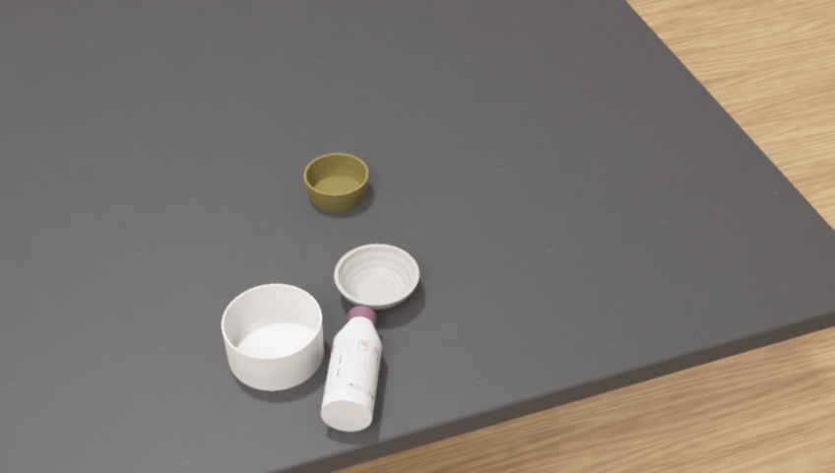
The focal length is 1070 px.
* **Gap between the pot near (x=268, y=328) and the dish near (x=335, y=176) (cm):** 16.5
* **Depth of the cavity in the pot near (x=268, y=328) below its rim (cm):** 4.8
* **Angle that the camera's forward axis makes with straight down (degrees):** 46
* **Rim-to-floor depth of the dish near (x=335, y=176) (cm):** 3.1
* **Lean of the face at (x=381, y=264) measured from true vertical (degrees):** 42
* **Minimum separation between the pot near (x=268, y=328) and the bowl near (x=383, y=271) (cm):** 3.8
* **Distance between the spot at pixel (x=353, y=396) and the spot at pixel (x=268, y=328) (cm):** 16.6
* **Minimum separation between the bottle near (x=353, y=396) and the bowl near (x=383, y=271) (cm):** 1.1
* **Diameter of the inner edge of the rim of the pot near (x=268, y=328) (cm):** 9.8
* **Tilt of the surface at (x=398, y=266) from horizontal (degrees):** 52
